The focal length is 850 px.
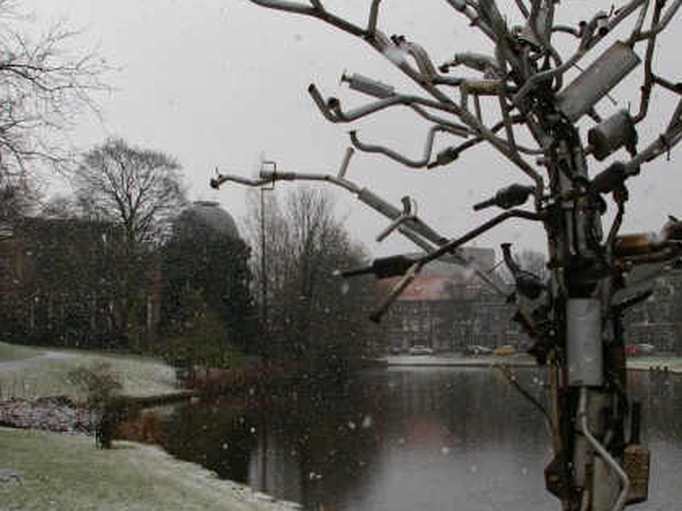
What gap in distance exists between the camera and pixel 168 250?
5407 cm

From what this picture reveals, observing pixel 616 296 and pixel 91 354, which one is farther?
pixel 91 354

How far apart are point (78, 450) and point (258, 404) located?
1772 cm

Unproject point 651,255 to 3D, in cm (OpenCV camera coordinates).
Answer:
(127, 0, 337)

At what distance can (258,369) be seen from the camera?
1803 inches

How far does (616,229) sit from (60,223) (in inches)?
2061

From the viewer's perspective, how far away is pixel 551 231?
366 cm

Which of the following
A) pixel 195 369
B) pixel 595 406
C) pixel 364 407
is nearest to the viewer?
pixel 595 406

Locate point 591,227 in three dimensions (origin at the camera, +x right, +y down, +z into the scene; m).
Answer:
(1.06, -0.12, 3.50)

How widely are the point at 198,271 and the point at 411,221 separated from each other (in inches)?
1953

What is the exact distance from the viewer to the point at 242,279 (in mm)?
53652

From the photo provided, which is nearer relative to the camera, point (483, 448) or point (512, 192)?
point (512, 192)

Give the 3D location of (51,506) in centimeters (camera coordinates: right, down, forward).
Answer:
(-354, 309, 1069)

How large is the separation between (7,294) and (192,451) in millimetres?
30575

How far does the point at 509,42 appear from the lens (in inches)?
149

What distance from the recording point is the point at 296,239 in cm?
5509

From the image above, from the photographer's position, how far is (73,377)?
30790mm

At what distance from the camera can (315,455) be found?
22222 mm

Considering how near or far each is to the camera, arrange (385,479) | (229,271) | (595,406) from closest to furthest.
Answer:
1. (595,406)
2. (385,479)
3. (229,271)

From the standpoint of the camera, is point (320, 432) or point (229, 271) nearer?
point (320, 432)

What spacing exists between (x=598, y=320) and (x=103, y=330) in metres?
54.9

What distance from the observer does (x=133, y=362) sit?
44322mm

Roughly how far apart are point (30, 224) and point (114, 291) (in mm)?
33839
